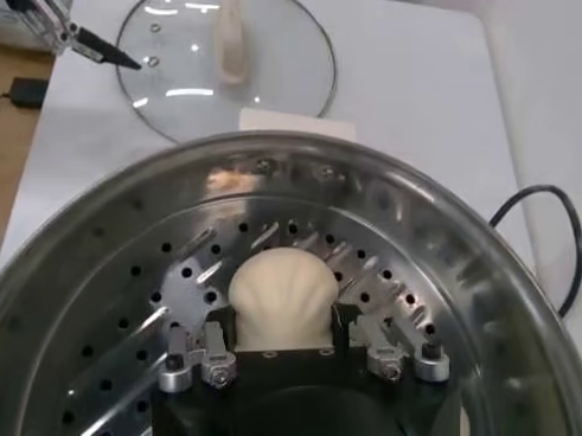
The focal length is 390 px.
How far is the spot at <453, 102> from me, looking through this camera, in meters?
0.550 m

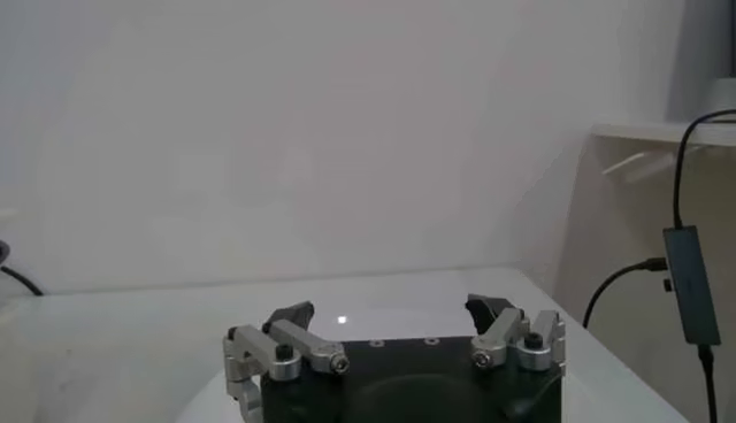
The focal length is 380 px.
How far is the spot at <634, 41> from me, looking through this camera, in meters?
0.509 m

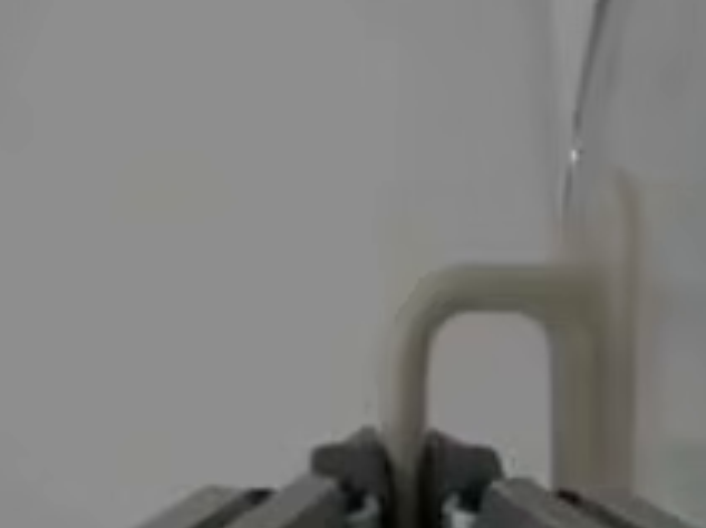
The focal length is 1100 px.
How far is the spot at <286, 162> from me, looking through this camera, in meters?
0.559 m

